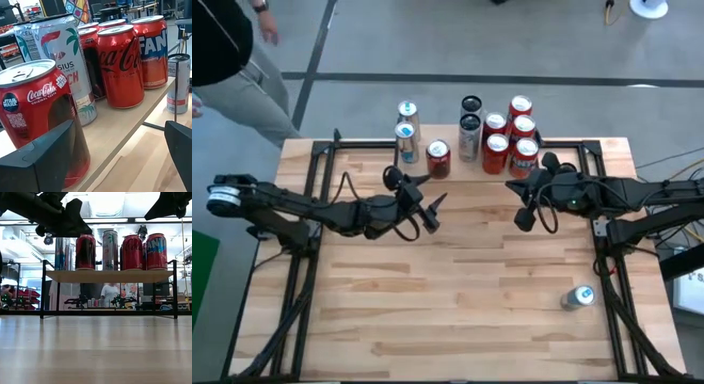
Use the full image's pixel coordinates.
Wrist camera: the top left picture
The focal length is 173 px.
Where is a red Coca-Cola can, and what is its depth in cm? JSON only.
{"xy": [36, 115], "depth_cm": 13.0}
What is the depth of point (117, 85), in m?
0.263
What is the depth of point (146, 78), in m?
0.314
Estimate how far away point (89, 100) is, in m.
0.257
